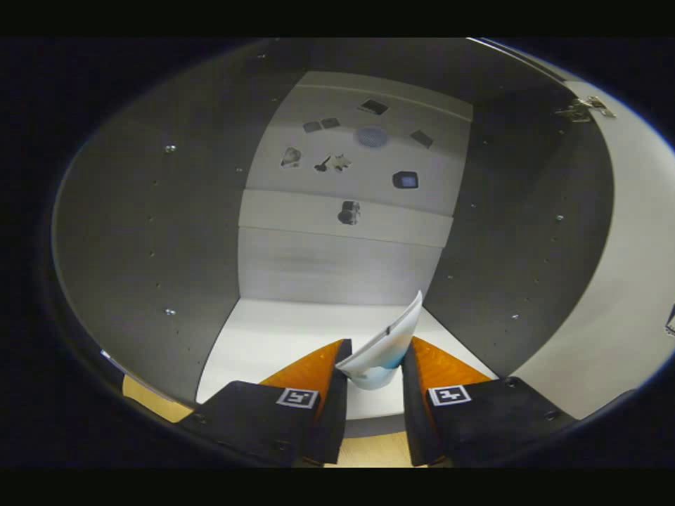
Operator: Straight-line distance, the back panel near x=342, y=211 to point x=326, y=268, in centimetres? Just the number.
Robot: 10.1
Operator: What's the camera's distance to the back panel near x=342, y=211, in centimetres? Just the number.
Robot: 32.8
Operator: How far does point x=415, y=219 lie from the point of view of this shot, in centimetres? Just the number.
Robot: 33.5
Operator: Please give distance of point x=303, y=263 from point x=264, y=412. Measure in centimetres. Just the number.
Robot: 29.6
